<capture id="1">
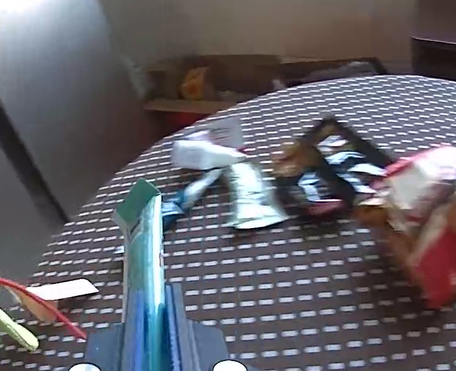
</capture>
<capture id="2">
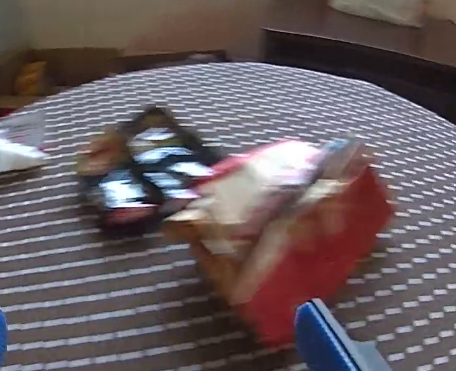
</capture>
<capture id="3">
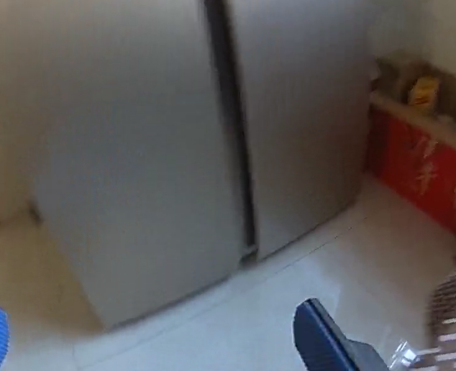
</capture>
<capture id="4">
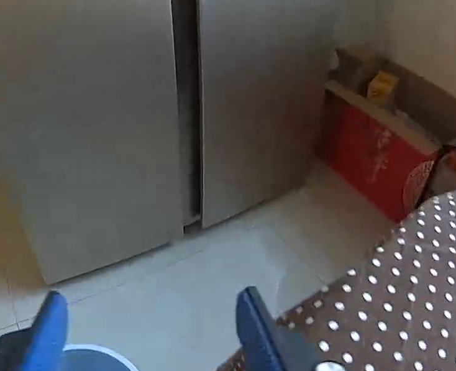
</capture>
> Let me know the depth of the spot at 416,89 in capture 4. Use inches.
46.6 inches
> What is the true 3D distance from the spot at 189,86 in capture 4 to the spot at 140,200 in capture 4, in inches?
11.9 inches
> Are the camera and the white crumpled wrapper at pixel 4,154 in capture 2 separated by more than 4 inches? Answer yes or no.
yes
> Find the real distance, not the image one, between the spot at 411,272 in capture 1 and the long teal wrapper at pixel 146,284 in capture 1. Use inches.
5.6 inches
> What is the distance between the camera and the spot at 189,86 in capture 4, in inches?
32.0 inches
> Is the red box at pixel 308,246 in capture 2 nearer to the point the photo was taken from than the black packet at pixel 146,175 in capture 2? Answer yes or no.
yes
